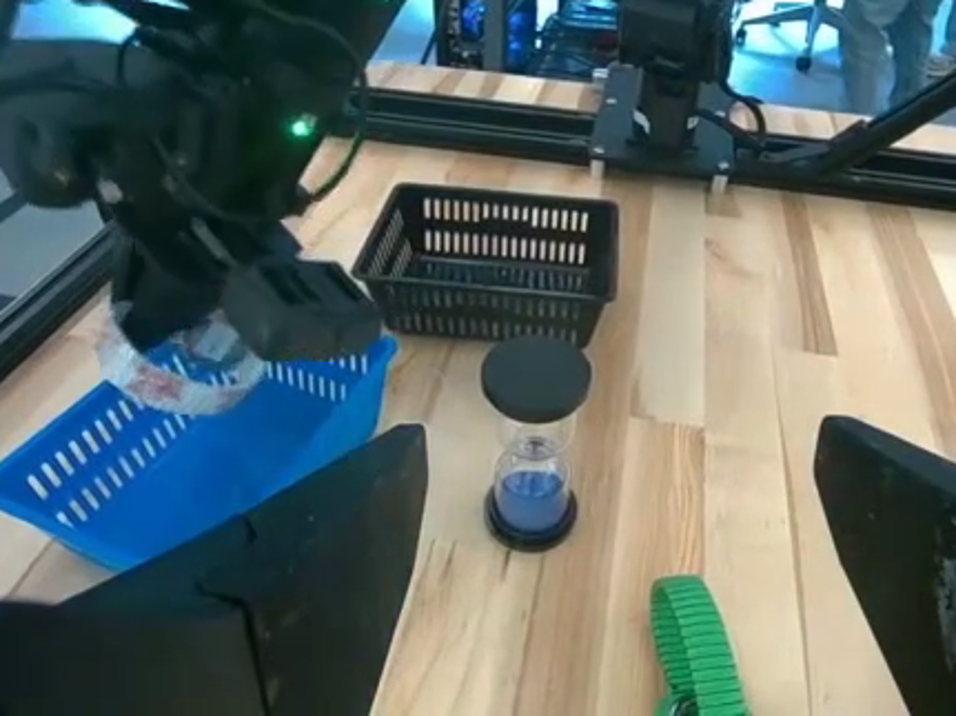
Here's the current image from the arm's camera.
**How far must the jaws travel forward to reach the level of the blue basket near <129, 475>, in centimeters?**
21.0

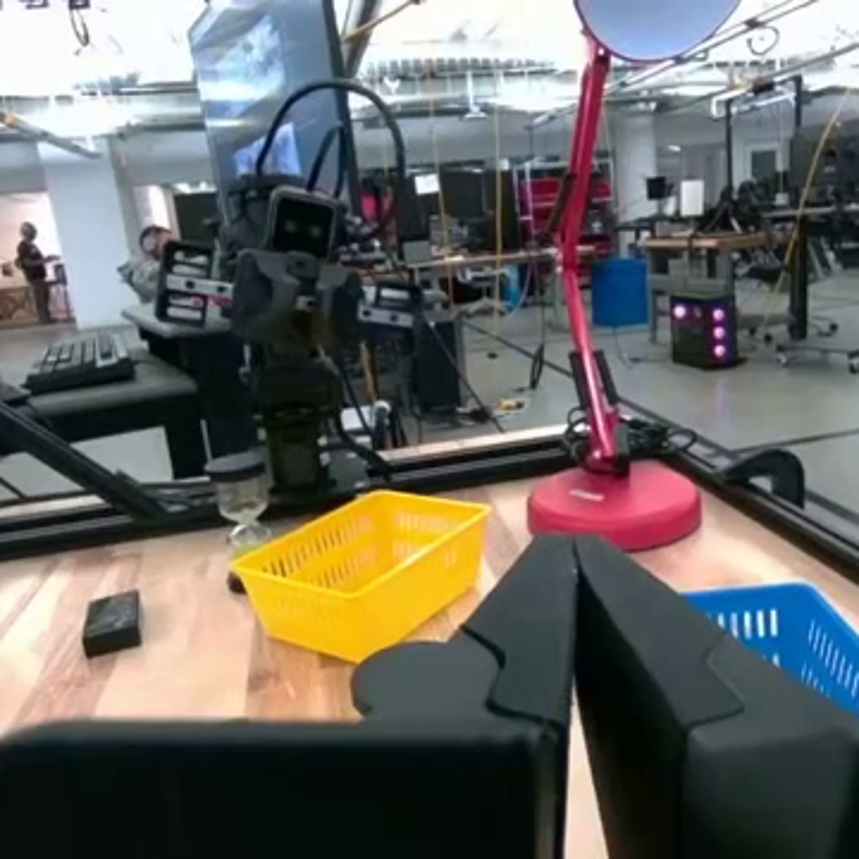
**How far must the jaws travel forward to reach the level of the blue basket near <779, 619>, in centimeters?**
25.3

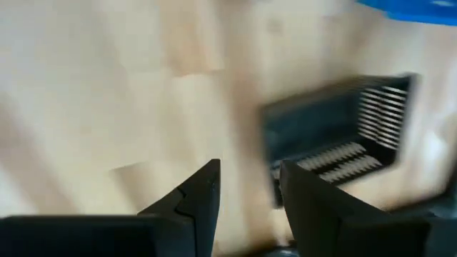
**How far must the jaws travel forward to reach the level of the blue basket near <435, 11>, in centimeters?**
10.6

